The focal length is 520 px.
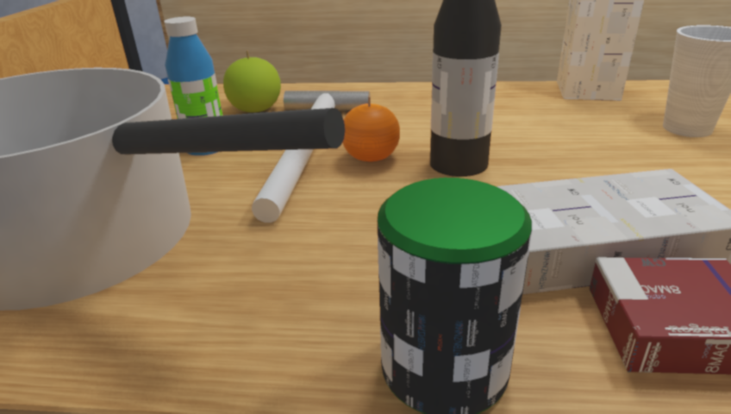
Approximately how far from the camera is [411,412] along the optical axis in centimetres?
28.3

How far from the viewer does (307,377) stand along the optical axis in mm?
306

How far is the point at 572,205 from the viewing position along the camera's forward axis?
388 mm

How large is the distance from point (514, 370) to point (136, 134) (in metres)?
0.28

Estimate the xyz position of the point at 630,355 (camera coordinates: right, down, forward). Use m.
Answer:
(0.150, 0.084, 0.296)

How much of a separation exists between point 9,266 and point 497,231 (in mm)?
319

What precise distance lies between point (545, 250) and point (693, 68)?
1.114 feet

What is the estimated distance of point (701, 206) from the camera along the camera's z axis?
38.0 centimetres

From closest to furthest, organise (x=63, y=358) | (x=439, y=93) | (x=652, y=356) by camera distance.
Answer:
(x=652, y=356), (x=63, y=358), (x=439, y=93)

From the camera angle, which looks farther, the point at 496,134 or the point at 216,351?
the point at 496,134

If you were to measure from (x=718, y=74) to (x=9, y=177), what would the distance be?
0.62 metres

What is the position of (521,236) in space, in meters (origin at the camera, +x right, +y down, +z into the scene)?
(0.070, 0.013, 0.233)

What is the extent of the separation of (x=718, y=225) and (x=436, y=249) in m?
0.25

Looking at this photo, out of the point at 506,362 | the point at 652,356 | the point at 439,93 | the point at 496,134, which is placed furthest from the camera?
the point at 496,134

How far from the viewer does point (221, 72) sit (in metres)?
1.01

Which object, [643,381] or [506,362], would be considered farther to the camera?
[643,381]

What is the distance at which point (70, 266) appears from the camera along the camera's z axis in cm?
36.2

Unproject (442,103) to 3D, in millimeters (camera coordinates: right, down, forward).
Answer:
(72, -96, 484)

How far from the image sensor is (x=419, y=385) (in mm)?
267

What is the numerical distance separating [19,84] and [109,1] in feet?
1.18

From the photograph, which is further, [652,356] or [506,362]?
[652,356]

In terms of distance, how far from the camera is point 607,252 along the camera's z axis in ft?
1.15

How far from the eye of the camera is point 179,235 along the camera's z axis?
0.43 metres
